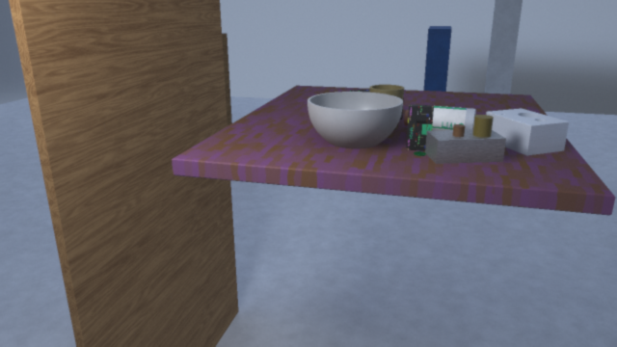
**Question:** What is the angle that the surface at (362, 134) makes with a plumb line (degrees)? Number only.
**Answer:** 28

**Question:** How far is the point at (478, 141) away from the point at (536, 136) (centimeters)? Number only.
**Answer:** 12

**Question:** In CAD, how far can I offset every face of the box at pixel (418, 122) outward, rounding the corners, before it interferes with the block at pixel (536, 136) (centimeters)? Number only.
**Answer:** 13

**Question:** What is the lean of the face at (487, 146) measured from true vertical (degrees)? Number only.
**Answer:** 0

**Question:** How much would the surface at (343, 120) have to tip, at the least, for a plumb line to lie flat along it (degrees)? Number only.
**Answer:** 9

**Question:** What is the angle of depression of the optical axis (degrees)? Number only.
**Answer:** 20

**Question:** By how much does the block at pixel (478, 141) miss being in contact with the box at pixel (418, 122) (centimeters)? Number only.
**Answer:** 1

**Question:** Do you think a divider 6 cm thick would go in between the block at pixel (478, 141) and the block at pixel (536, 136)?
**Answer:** nope

